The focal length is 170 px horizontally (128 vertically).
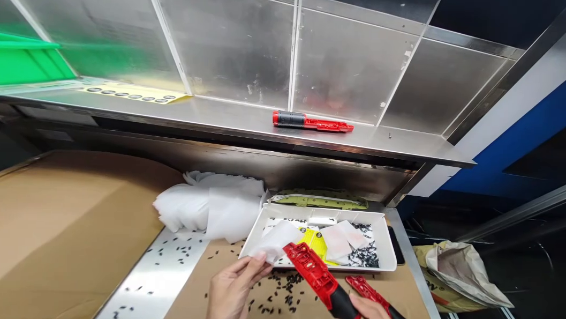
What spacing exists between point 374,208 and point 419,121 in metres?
0.479

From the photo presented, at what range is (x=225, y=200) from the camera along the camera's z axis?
1.864 feet

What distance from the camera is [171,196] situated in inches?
23.95

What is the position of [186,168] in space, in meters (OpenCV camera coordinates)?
(-0.302, 0.042, 0.714)

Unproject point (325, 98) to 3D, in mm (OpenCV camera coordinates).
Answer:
(96, -181, 385)

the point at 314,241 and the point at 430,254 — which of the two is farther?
the point at 430,254

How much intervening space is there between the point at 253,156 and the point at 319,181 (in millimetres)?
272

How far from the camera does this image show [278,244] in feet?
0.940

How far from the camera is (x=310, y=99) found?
396 millimetres

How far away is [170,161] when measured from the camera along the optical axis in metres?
0.703

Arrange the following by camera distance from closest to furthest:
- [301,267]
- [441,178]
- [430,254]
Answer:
[301,267] < [441,178] < [430,254]

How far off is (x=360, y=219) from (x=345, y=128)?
0.452m

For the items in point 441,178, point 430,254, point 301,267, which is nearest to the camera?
point 301,267

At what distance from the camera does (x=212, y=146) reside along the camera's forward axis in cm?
60.9

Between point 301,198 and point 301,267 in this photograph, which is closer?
point 301,267

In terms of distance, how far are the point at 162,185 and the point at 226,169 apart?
0.175m

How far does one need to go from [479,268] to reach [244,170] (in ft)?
3.827

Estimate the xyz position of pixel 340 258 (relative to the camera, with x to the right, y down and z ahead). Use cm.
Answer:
(14.7, 34.6, 43.0)

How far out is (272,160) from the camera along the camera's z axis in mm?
596

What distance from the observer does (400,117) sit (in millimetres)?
375

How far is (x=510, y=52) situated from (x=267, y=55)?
45.5 cm

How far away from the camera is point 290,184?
0.717m
